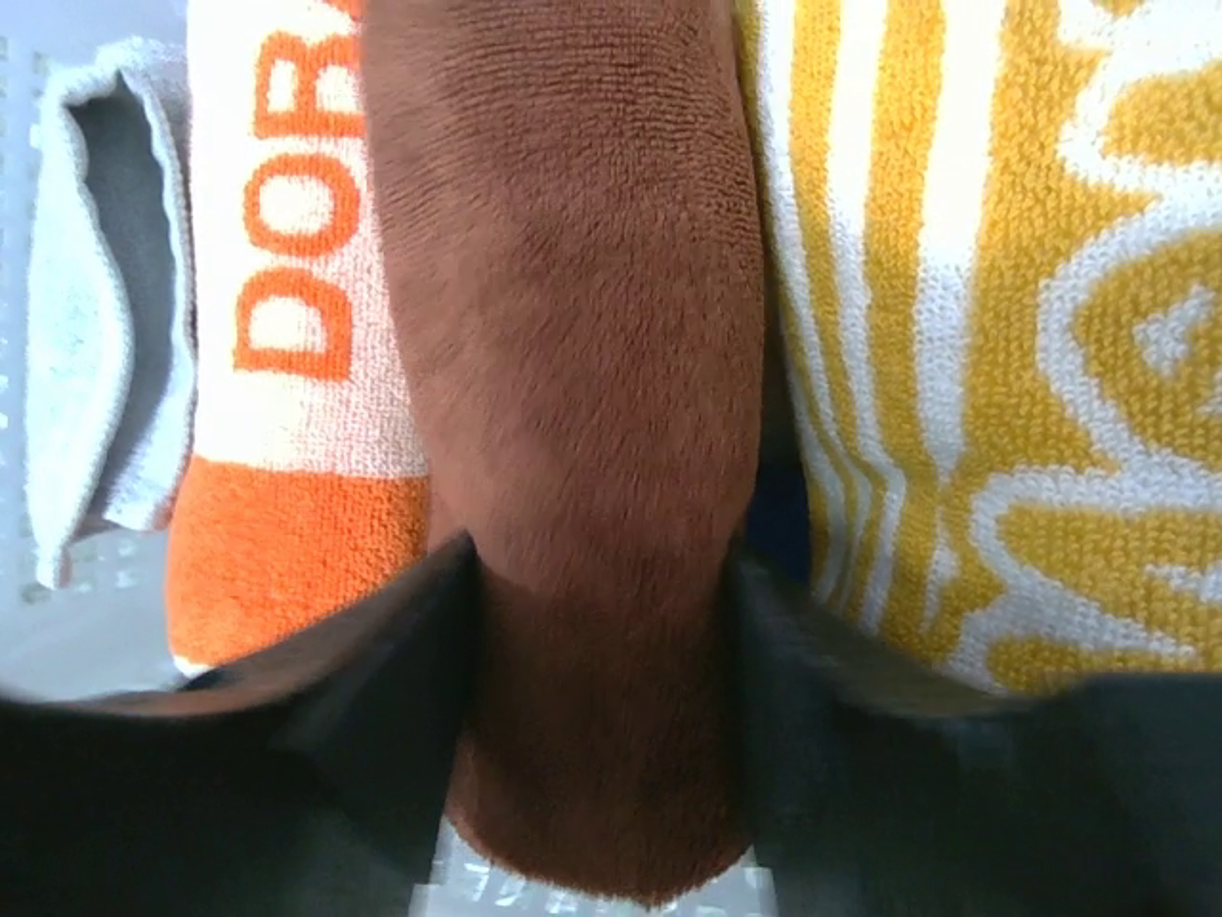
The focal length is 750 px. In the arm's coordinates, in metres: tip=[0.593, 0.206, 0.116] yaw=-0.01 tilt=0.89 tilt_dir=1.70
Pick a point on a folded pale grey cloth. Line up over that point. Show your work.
Folded pale grey cloth: at (96, 365)
Going straight down, the gripper lands at: (599, 547)
Offset right in the image ≈ -0.135 m
Offset up in the image ≈ 0.042 m
Image right, in the arm's axes = (cos(yaw), sin(yaw)) = (cos(-0.01), sin(-0.01)) = (1.000, -0.010)
Image up, in the arm's axes = (-sin(yaw), cos(yaw)) = (0.010, 1.000)
Move = offset right × image right + offset up × image up = -0.135 × (1.000, -0.010) + 0.042 × (0.010, 1.000) = (-0.135, 0.043) m
Target = tip + move = (0.593, 0.206) + (-0.135, 0.043) = (0.458, 0.249) m
Length of the move = √((-0.135)² + 0.043²) = 0.142 m
Lined up before moving (within 0.02 m)? 0.142 ≥ 0.02, so no
